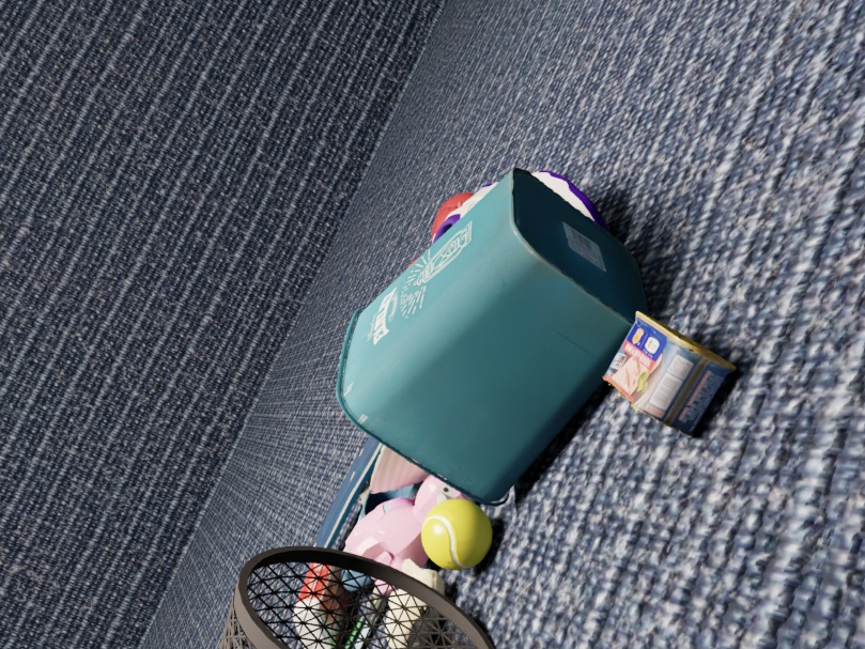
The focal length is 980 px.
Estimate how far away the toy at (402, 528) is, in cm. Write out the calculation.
Endpoints: (430, 476), (379, 563)
Physical span ≈ 10.5 cm
Apparent span = sqrt((430 - 379)^2 + (563 - 476)^2) = 101 px
Depth = focal length * physical span / apparent span = 980 * 10.5 / 101 = 101.9 cm
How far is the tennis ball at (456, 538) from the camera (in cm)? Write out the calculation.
Endpoints: (420, 534), (492, 534)
Physical span ≈ 6.6 cm
Apparent span = 492 - 420 = 72 px
Depth = focal length * physical span / apparent span = 980 * 6.6 / 72 = 89.8 cm
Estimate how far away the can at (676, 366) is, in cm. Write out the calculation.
Endpoints: (618, 350), (711, 401)
Physical span ≈ 7.6 cm
Apparent span = sqrt((711 - 618)^2 + (401 - 350)^2) = 106 px
Depth = focal length * physical span / apparent span = 980 * 7.6 / 106 = 70.3 cm
